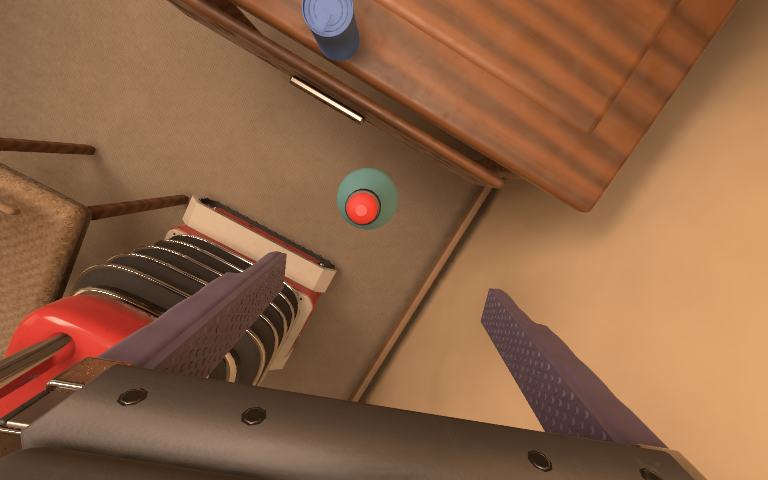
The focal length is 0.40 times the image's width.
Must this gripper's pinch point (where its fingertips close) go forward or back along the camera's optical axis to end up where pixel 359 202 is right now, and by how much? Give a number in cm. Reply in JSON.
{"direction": "forward", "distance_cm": 7.7}

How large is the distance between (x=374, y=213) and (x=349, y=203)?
0.080 feet

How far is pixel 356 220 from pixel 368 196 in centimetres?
2.4

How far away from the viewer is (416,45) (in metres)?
0.47

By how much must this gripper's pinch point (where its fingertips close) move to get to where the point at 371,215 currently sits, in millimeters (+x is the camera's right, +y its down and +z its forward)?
(-12, -53, 83)

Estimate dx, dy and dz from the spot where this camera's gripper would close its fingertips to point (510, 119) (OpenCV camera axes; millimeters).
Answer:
(192, -215, 286)

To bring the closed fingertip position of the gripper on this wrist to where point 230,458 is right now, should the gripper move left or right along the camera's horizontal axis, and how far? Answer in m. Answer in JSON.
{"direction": "left", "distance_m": 0.027}

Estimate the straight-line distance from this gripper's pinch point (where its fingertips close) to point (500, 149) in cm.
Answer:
38.7

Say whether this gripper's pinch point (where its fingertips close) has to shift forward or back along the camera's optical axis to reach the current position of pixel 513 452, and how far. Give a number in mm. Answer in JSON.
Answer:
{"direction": "back", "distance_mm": 139}

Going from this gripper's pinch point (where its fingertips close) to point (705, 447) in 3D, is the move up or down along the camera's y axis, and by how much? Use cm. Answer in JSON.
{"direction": "down", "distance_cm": 18.0}

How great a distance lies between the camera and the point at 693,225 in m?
0.46

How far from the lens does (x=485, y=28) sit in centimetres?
46.1

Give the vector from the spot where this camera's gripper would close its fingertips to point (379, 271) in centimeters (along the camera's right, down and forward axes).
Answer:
(-2.1, 10.6, 119.2)

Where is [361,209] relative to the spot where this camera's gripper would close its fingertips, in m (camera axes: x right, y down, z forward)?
(-0.021, -0.057, 0.076)

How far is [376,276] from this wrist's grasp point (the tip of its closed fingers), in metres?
1.20

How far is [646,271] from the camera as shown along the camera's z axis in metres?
0.49

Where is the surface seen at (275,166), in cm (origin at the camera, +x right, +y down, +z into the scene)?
(-43.9, -29.8, 130.4)

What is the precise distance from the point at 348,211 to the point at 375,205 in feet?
0.08

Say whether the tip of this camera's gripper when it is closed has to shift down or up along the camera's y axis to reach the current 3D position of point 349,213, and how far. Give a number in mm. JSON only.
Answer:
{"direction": "up", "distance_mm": 55}

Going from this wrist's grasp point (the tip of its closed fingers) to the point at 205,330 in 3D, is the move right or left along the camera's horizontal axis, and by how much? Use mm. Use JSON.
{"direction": "left", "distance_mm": 63}
